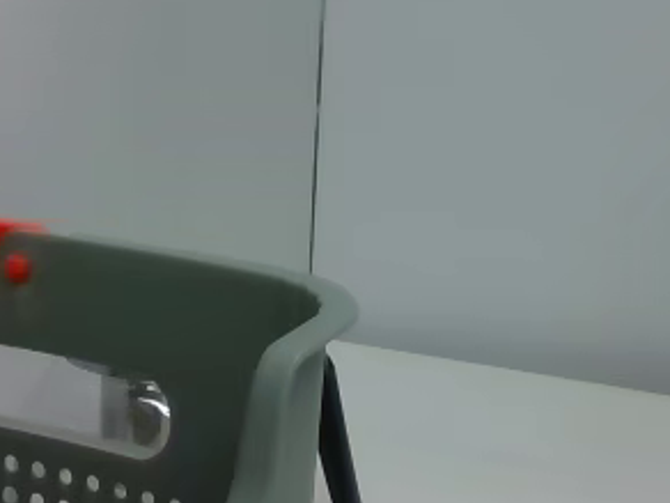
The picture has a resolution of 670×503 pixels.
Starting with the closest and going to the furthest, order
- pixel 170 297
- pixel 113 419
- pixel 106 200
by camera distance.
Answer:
pixel 170 297
pixel 113 419
pixel 106 200

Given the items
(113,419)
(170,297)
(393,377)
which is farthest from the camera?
(393,377)

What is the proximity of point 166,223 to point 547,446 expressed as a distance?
0.252m

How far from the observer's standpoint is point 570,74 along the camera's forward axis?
36.37 inches

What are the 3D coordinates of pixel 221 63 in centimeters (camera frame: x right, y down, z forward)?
(-7.0, -11.5, 85.0)

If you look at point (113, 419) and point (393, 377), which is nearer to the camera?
point (113, 419)

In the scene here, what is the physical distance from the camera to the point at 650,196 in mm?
924

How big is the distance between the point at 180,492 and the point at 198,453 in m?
0.014

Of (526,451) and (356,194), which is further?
(356,194)

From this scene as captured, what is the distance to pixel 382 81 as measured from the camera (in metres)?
0.959

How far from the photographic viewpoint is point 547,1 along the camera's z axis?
919 millimetres

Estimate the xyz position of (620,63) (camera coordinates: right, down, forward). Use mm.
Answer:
(186, -123, 914)

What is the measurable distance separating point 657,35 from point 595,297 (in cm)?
17.8

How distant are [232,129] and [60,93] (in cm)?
19.4

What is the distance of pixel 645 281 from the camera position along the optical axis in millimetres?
936

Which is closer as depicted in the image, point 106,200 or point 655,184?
point 106,200

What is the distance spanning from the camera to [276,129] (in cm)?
93.2

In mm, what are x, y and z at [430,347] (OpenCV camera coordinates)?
(66, 67, 982)

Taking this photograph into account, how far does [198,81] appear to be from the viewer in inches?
32.62

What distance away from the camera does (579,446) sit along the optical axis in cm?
80.2

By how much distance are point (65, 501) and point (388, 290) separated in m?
0.571

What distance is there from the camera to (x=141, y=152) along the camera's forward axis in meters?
0.776

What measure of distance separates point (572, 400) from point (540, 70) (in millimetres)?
219
